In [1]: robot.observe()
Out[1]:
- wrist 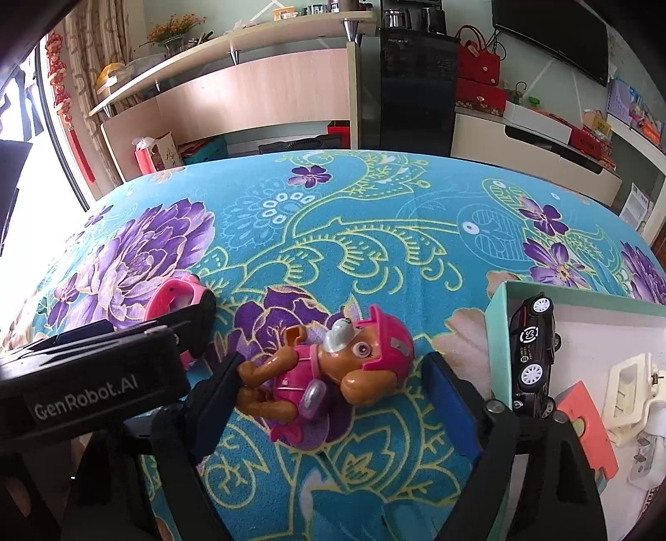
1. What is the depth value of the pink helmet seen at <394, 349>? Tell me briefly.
Looks like 9.7 cm.
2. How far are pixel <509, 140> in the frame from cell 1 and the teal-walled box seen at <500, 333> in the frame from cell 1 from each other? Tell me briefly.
About 126.1 cm apart.
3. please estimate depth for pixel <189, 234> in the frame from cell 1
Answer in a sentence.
The depth is 20.3 cm.
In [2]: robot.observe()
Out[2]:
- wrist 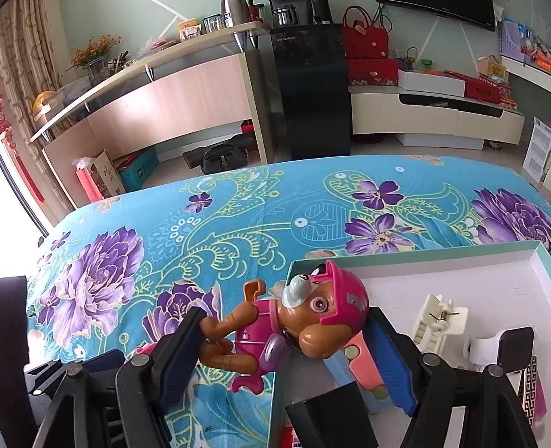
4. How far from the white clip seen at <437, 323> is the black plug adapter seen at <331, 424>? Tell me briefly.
9.3 cm
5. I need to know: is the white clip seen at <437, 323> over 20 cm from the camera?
No
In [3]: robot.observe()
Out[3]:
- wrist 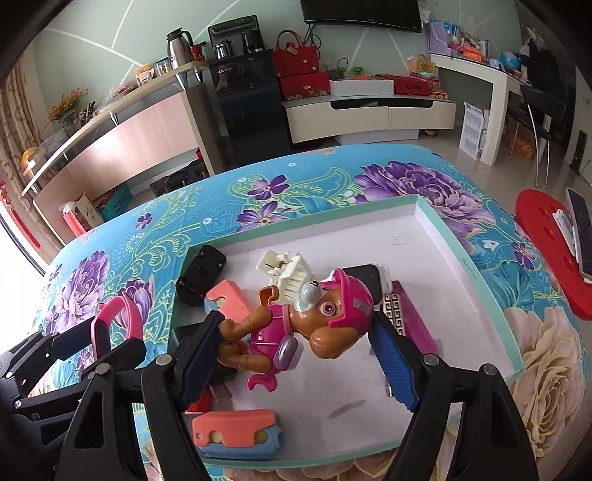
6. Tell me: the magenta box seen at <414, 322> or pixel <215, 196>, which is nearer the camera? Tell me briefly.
The magenta box seen at <414, 322>, it seems.
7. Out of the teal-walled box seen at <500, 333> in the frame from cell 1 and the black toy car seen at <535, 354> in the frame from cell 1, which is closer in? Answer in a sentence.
It's the black toy car.
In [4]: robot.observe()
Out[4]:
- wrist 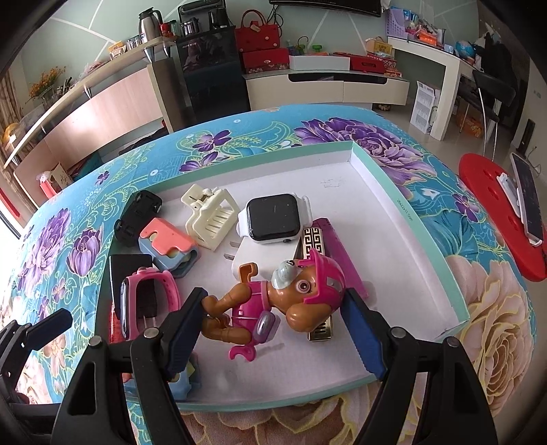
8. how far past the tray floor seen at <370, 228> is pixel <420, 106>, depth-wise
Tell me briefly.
Roughly 87.6 cm farther from the camera.
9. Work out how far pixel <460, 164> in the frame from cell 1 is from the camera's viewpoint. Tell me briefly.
Maybe 24.6 cm.
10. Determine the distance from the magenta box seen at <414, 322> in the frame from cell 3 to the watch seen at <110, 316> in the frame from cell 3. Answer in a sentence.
I get 24.5 cm.
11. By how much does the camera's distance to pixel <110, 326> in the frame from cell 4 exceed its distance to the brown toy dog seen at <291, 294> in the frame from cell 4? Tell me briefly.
Around 3.0 cm, I think.
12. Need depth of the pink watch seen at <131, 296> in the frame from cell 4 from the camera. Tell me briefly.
Maybe 11.5 cm.
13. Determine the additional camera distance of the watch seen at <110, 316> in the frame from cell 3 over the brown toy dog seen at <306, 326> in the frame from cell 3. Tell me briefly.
3.1 cm more distance.
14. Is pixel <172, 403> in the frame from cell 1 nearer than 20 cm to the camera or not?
Yes
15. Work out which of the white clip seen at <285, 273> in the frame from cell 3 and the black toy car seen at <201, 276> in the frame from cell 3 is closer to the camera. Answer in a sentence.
It looks like the white clip is nearer.
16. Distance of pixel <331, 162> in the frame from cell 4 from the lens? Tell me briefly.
Approximately 24.2 cm.
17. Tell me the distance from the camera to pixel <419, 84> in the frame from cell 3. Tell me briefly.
Somewhere near 108.4 cm.
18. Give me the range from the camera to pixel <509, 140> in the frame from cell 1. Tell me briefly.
Close to 83.3 cm.
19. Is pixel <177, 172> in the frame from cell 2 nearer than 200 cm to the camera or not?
Yes
